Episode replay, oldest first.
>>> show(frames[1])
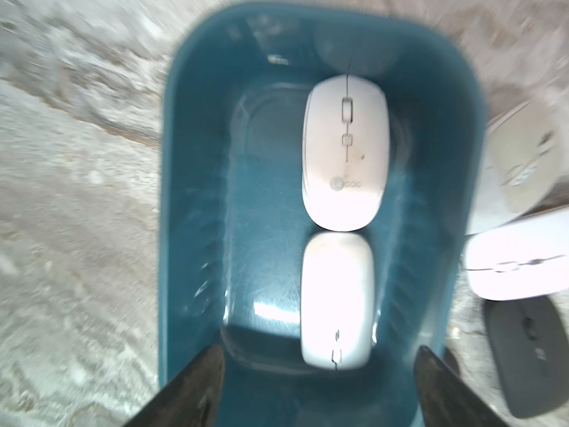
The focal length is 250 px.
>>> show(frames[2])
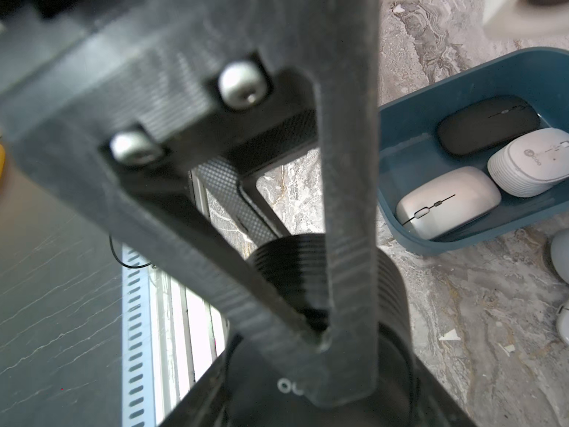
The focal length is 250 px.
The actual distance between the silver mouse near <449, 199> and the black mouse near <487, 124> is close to 109 mm.
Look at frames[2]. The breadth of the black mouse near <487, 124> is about 57 mm.
